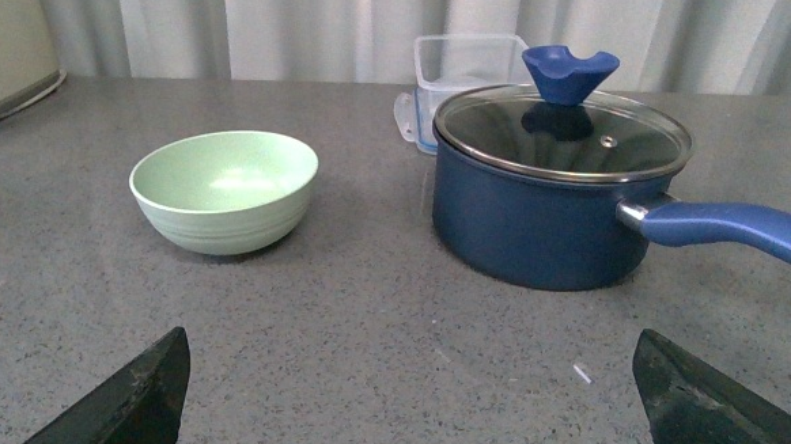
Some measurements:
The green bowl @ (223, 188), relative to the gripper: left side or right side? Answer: left
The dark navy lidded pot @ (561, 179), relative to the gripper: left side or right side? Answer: right
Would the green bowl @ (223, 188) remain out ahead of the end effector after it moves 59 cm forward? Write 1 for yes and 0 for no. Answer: 0
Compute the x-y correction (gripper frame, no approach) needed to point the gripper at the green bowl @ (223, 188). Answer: 12.1 cm left, 13.3 cm down
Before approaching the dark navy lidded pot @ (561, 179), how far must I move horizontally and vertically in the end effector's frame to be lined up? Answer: 10.9 cm right, 6.5 cm down
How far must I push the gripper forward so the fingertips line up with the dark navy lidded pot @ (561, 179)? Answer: roughly 20.5 cm
